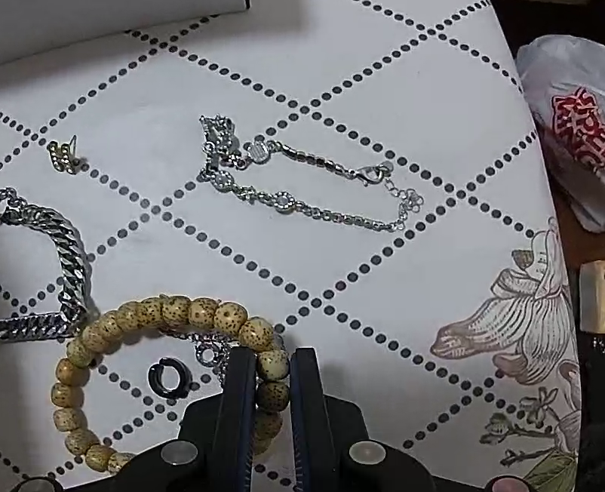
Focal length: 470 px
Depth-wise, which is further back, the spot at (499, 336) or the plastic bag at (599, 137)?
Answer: plastic bag at (599, 137)
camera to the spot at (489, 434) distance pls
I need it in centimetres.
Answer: 14.4
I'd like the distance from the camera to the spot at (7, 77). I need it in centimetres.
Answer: 16.5
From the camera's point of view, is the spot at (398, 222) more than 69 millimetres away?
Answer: yep
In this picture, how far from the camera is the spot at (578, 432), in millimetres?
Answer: 149
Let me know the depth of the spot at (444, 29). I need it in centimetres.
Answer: 16.9
